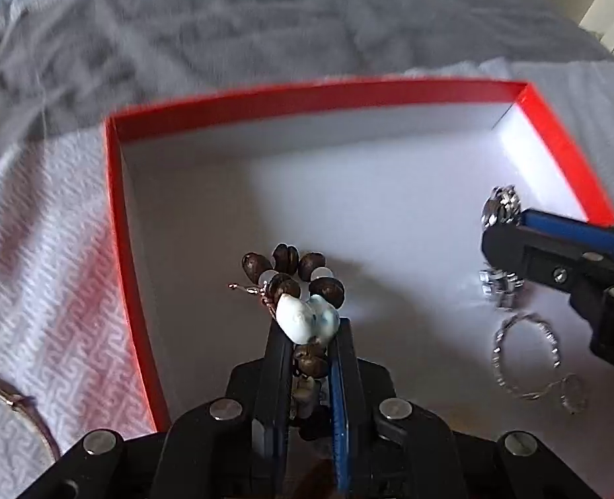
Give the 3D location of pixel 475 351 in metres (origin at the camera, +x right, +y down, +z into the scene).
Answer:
(0.069, 0.043, 0.154)

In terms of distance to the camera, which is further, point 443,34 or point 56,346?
point 443,34

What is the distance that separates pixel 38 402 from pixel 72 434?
0.055 ft

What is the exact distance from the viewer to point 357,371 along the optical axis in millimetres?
90

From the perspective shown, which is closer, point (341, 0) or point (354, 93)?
point (354, 93)

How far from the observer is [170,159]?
0.145 metres

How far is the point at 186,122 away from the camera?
13.5cm

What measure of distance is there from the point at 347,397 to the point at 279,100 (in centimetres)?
10.9

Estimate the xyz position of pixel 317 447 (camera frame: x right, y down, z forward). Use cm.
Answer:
(0.3, 6.4, 12.2)

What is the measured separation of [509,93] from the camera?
0.188m

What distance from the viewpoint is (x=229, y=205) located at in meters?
0.157

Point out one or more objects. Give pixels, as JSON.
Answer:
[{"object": "bead bracelet", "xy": [294, 277]}]

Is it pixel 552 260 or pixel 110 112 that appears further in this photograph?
pixel 110 112

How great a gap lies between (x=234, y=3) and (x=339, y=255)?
20.0cm

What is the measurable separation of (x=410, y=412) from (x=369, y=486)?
0.018 meters

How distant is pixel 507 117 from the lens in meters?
0.202

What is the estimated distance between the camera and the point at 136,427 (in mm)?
116

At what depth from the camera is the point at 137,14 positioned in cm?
21.8
